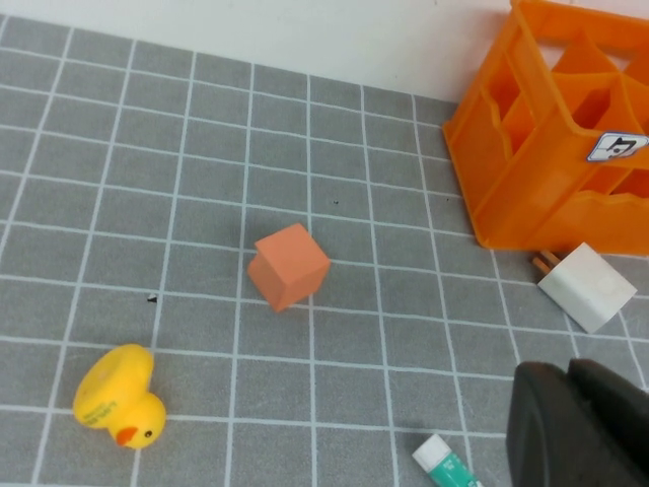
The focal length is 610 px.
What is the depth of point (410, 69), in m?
0.55
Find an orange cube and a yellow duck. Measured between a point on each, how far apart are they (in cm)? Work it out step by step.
Orange cube: at (289, 266), depth ≈ 38.3 cm
Yellow duck: at (114, 400), depth ≈ 30.9 cm
Gap across the image ≈ 10.6 cm
Depth gap = 38.3 - 30.9 = 7.4 cm
Straight-line distance = sqrt(gap across the image^2 + depth gap^2) = sqrt(10.6^2 + 7.4^2) = 12.9 cm
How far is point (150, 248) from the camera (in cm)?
41.1
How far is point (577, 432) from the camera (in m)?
0.09
